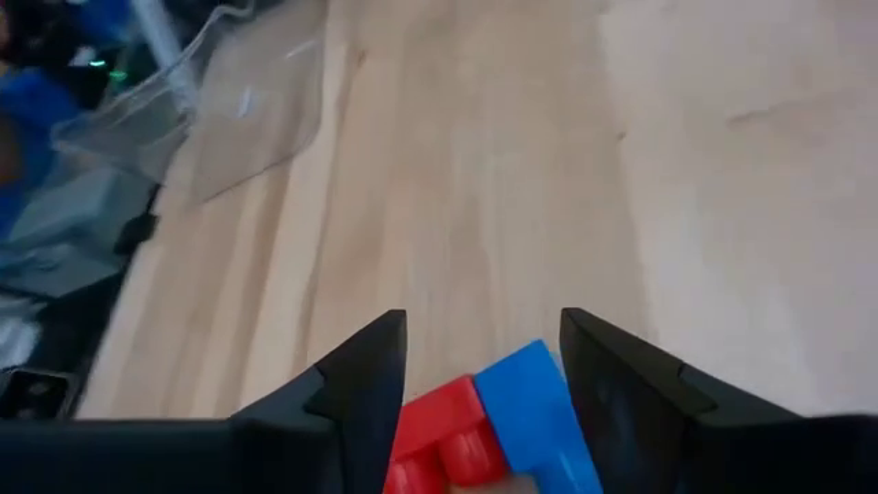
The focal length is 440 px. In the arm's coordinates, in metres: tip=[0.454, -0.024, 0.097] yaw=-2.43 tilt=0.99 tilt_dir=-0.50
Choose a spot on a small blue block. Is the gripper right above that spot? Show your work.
Small blue block: pixel (519, 384)
Going straight down, the gripper lands at: (557, 383)
Offset right in the image ≈ -0.015 m
Offset up in the image ≈ 0.001 m
Image right, in the arm's axes = (cos(yaw), sin(yaw)) = (cos(-2.43), sin(-2.43)) = (-0.757, -0.653)
Image up, in the arm's axes = (-sin(yaw), cos(yaw)) = (0.653, -0.757)
Move = offset right × image right + offset up × image up = -0.015 × (-0.757, -0.653) + 0.001 × (0.653, -0.757) = (0.012, 0.009) m
Goal = tip + move = (0.454, -0.024) + (0.012, 0.009) = (0.466, -0.015) m
Distance to move = √(0.012² + 0.009²) = 0.015 m
Lined up (within 0.02 m)? 0.015 < 0.02, so yes
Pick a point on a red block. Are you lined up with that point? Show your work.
Red block: pixel (446, 446)
Going straight down, the gripper lands at: (557, 383)
Offset right in the image ≈ -0.048 m
Offset up in the image ≈ -0.018 m
Image right, in the arm's axes = (cos(yaw), sin(yaw)) = (cos(-2.43), sin(-2.43)) = (-0.757, -0.653)
Image up, in the arm's axes = (-sin(yaw), cos(yaw)) = (0.653, -0.757)
Move = offset right × image right + offset up × image up = -0.048 × (-0.757, -0.653) + (-0.018) × (0.653, -0.757) = (0.025, 0.045) m
Goal = tip + move = (0.454, -0.024) + (0.025, 0.045) = (0.479, 0.021) m
Distance to move = √(0.025² + 0.045²) = 0.051 m
Lined up (within 0.02 m)? 0.051 ≥ 0.02, so no
